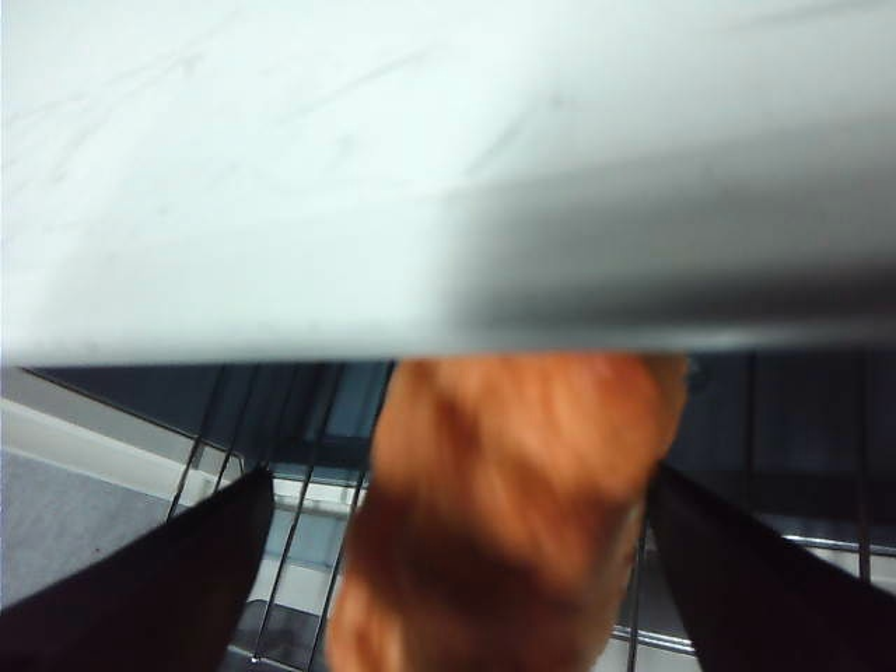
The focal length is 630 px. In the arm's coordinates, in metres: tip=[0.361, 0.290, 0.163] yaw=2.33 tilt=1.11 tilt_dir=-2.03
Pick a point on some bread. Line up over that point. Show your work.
Bread: at (511, 506)
Spot straight below the gripper: (464, 485)
Gap right in the image ≈ 0.021 m
Gap up in the image ≈ -0.014 m
Image right, in the arm's axes = (cos(yaw), sin(yaw)) = (cos(2.33), sin(2.33)) = (-0.688, 0.725)
Image up, in the arm's axes = (-sin(yaw), cos(yaw)) = (-0.725, -0.688)
Move = gap right · image right + gap up · image up = 0.021 · (-0.688, 0.725) + (-0.014) · (-0.725, -0.688) = (-0.004, 0.025) m
Goal = tip + move = (0.361, 0.290) + (-0.004, 0.025) = (0.357, 0.315) m
Length of the move = √((-0.004)² + 0.025²) = 0.025 m
Lined up already (within 0.02 m)? 0.025 ≥ 0.02, so no
